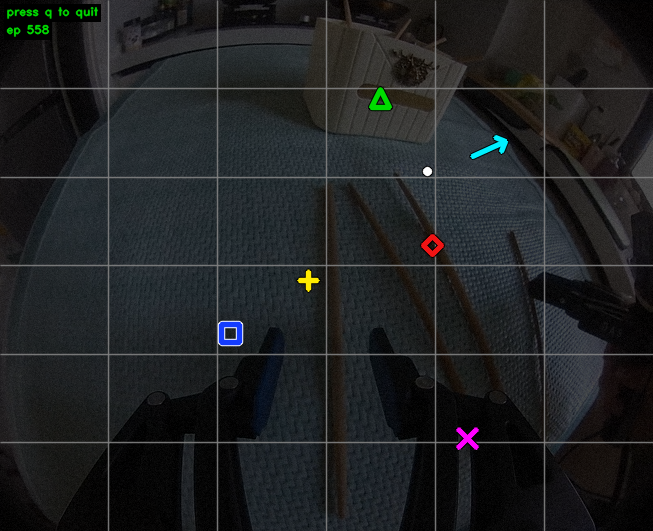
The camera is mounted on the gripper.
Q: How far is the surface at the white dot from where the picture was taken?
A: 24.4 cm.
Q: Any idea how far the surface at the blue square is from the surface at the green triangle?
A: 25.8 cm.
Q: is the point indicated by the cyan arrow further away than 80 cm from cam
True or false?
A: False.
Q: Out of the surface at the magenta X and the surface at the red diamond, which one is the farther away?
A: The surface at the red diamond.
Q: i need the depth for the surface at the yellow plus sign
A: 16.1 cm.
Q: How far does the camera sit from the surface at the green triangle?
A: 21.7 cm.
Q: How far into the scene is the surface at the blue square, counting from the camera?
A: 13.6 cm.
